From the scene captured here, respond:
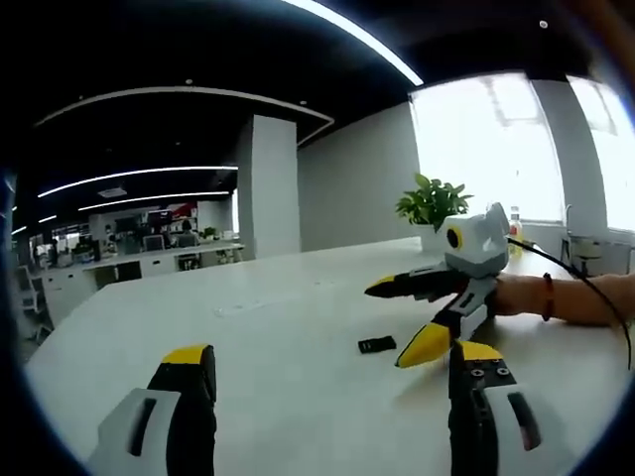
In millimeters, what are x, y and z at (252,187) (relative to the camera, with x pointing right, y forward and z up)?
(-919, 2384, 748)

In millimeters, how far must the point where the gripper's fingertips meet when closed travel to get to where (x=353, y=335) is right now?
143

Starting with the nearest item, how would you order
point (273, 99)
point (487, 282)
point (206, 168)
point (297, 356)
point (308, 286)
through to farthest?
point (487, 282)
point (297, 356)
point (308, 286)
point (273, 99)
point (206, 168)

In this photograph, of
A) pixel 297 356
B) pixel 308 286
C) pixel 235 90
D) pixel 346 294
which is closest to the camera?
pixel 297 356

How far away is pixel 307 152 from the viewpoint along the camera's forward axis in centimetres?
364.5

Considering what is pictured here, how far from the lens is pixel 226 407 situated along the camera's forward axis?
12.3 centimetres

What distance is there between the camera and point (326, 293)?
423 millimetres

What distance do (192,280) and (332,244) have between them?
283.9 cm

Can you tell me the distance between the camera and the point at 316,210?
356.4 centimetres

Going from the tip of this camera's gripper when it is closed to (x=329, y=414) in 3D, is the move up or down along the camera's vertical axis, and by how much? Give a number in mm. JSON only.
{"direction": "down", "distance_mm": 75}

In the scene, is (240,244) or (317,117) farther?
(317,117)

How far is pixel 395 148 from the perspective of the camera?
2355 millimetres

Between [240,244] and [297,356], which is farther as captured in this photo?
[240,244]

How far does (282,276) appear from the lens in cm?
56.9

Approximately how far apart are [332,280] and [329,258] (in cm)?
31.0

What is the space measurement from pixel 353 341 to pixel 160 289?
1.821ft

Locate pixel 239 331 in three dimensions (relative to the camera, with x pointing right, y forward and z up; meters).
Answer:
(-0.124, 0.263, -0.117)

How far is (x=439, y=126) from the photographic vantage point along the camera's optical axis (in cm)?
191.4

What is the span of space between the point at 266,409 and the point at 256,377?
0.152 feet

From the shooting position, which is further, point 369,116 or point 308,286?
point 369,116

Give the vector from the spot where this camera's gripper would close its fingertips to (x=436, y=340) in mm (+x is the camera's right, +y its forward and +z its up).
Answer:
(81, 2, -16)

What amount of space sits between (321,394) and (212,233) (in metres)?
4.491

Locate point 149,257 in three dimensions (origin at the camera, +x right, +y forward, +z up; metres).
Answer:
(-1.681, 1.449, -0.079)

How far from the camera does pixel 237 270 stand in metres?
0.674

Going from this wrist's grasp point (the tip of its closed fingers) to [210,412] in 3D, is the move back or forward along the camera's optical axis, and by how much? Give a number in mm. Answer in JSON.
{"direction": "back", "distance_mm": 69}

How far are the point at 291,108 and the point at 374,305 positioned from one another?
10.202 feet

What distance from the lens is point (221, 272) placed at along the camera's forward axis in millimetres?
654
